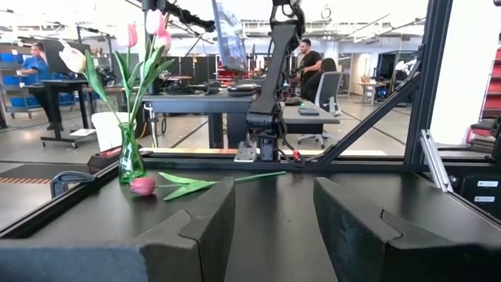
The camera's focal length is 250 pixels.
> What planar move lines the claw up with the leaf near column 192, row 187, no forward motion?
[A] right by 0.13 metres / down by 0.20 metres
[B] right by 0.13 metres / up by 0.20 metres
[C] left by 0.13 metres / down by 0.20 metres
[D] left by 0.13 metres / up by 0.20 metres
[C]
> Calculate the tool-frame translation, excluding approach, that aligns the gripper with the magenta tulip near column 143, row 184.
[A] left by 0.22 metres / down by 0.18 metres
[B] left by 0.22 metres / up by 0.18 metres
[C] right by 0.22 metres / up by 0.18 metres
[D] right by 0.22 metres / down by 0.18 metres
[A]
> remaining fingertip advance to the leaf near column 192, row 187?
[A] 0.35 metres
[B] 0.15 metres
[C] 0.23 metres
[A]
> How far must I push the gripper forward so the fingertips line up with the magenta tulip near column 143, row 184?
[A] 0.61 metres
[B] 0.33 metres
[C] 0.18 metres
[B]
